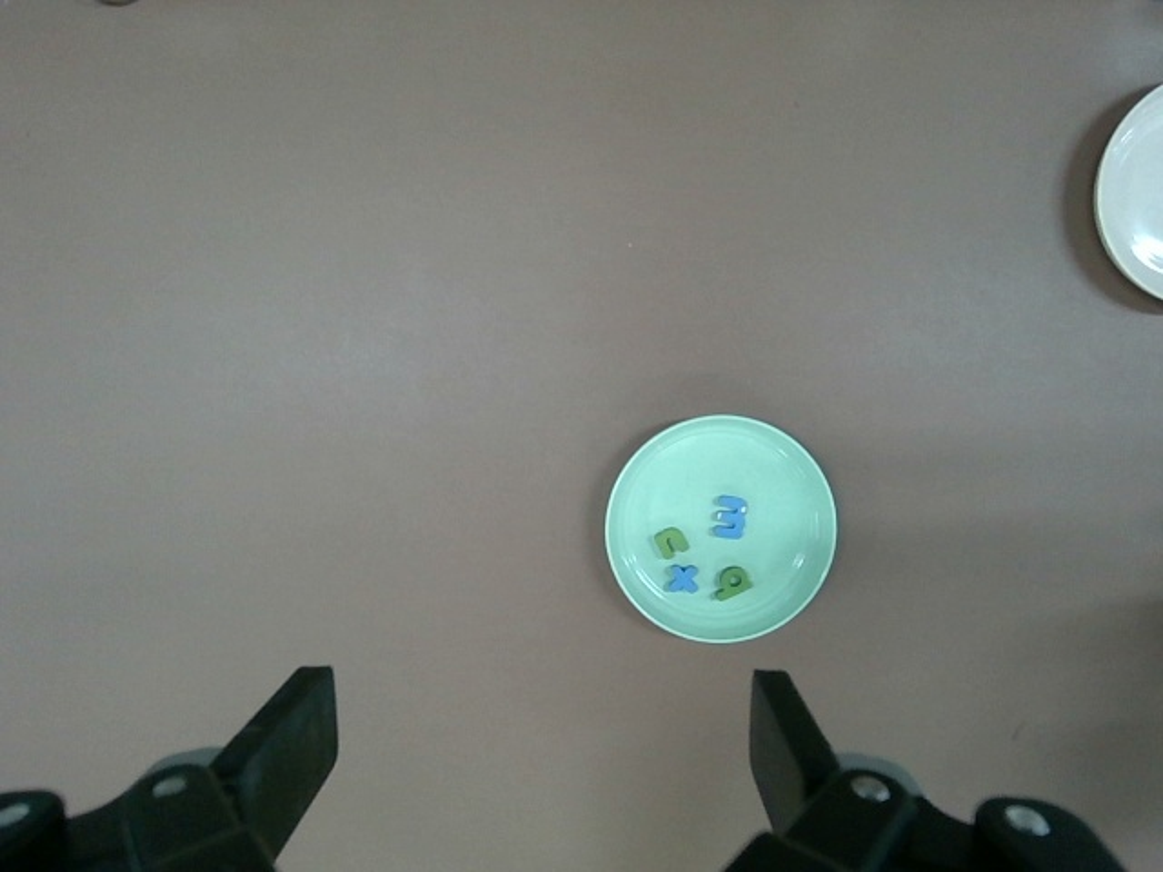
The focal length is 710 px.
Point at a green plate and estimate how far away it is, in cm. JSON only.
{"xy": [724, 485], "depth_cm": 62.8}
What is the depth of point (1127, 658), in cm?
64.1
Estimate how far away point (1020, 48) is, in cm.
60.2
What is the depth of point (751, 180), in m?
0.613
